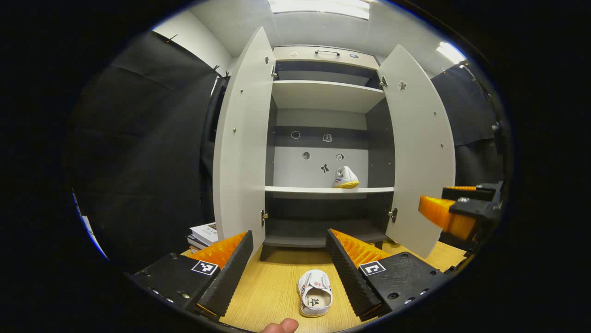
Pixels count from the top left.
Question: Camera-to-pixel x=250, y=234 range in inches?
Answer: 5.6

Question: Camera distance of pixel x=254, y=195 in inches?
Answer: 15.0

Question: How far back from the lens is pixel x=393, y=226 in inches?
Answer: 16.0

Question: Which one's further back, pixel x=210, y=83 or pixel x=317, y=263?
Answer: pixel x=210, y=83

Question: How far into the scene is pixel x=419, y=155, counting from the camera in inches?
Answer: 13.0

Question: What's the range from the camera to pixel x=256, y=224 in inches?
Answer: 14.8

